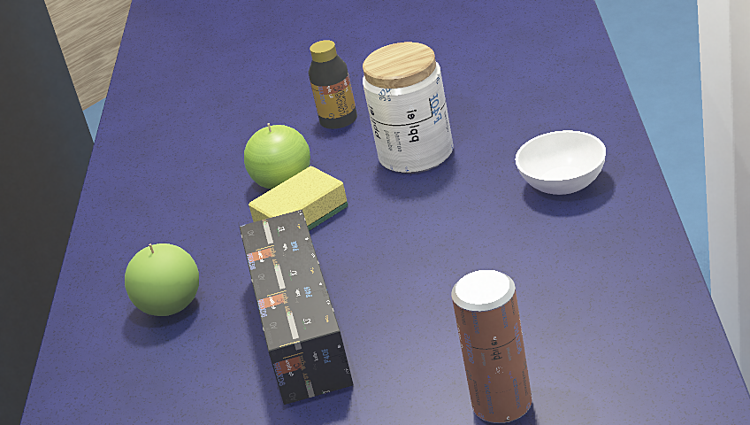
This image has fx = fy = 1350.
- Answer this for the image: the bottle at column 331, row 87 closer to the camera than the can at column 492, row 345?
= No.
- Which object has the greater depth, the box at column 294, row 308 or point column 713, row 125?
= point column 713, row 125
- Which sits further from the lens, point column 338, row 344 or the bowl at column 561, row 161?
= bowl at column 561, row 161
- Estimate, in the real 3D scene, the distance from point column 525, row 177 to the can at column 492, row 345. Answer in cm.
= 34
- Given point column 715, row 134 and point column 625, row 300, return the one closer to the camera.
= point column 625, row 300
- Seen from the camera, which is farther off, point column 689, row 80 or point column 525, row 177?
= point column 689, row 80
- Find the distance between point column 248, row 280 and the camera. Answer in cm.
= 141
